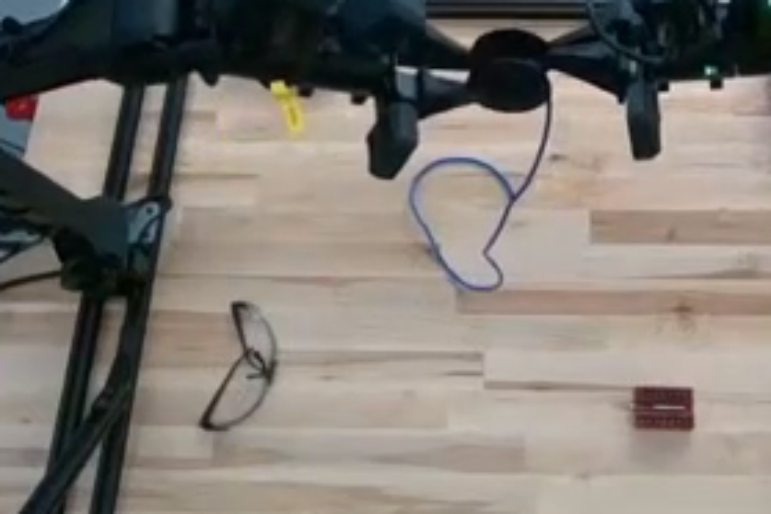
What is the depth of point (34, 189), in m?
0.809
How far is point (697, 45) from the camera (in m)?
0.655
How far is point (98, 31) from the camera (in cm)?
58.4
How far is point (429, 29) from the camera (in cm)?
70.0
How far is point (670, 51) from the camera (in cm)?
65.8
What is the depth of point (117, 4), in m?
0.586
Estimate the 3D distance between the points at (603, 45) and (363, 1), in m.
0.188
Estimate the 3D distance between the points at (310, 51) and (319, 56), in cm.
0.7
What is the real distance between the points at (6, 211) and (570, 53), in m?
0.534
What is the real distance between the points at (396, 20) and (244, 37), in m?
0.105
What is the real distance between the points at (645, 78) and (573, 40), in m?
0.087
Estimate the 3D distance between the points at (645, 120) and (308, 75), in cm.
24.4
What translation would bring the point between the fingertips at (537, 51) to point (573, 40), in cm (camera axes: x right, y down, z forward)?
2.8, -0.8, -1.2
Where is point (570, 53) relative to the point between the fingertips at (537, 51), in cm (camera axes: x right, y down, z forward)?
2.5, 0.4, -2.1
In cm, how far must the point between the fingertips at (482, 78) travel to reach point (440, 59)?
3.7
